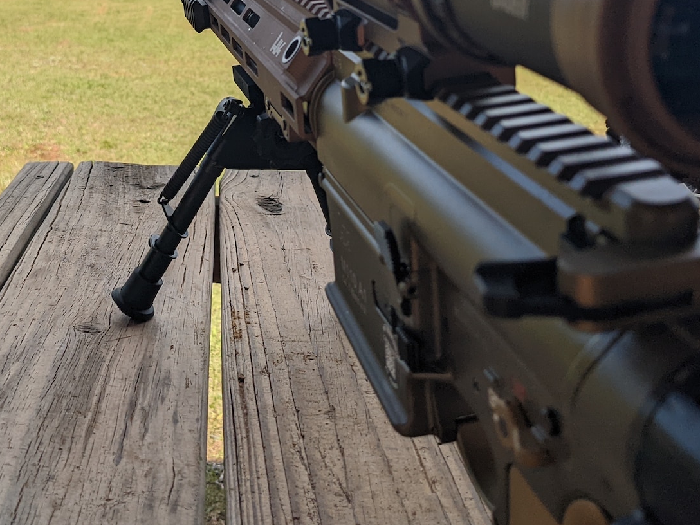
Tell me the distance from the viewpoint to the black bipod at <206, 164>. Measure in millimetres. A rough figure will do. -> 768
